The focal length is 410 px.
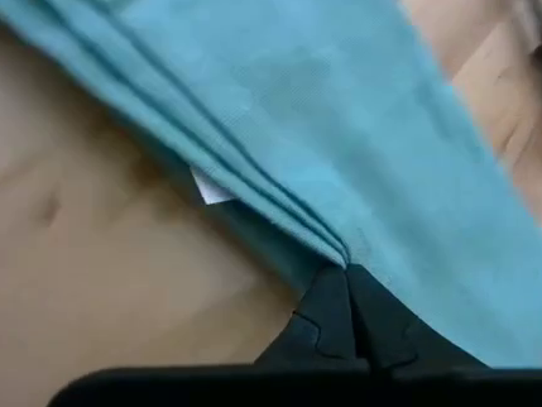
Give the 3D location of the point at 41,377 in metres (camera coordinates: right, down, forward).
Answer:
(-0.046, 0.035, 0.086)

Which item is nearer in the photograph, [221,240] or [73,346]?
[73,346]

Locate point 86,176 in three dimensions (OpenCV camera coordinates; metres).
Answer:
(-0.042, -0.006, 0.099)

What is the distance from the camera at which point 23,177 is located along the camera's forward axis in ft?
0.304

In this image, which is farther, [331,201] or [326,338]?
[331,201]

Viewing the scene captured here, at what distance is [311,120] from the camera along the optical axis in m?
0.130

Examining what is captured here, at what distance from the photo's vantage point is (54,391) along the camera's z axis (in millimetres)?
87

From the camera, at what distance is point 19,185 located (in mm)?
92

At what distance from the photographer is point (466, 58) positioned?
19.8cm

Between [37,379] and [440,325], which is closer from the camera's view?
[37,379]

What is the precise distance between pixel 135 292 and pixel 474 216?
5.38 inches

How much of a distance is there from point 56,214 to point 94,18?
0.046 meters

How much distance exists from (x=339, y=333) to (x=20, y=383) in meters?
0.064

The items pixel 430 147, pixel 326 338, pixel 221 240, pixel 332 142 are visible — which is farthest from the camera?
pixel 430 147

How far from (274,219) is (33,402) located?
0.064 meters

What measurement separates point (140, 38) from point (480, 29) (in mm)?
188

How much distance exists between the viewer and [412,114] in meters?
0.158

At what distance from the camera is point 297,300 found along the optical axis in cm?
11.9

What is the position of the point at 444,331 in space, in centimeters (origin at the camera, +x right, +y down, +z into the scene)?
(6.3, 4.7, 14.1)

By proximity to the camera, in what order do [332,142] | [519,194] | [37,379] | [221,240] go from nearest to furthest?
1. [37,379]
2. [221,240]
3. [332,142]
4. [519,194]

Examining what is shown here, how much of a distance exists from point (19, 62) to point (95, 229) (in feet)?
0.132

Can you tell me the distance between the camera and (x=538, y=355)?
16.9 cm

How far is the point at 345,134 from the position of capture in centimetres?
13.6
